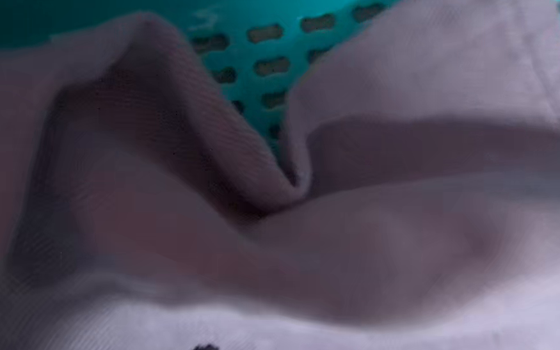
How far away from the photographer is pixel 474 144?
0.123 meters

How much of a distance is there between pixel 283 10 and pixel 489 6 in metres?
0.060

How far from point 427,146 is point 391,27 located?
0.035 m

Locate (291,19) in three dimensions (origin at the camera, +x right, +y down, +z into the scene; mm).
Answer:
(4, -41, 122)

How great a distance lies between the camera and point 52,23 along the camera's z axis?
0.126 meters

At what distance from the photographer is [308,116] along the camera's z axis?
125 mm

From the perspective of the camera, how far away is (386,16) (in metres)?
0.117

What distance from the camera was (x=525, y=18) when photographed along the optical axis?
111 mm

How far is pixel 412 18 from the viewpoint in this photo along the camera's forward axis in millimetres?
116

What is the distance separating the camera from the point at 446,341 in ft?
0.483

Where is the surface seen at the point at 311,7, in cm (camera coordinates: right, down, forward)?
(0.9, -4.4, 12.0)

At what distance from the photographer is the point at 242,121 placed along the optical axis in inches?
4.49

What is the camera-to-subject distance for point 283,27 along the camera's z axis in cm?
12.2

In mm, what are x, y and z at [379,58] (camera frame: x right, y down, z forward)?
(29, -32, 120)
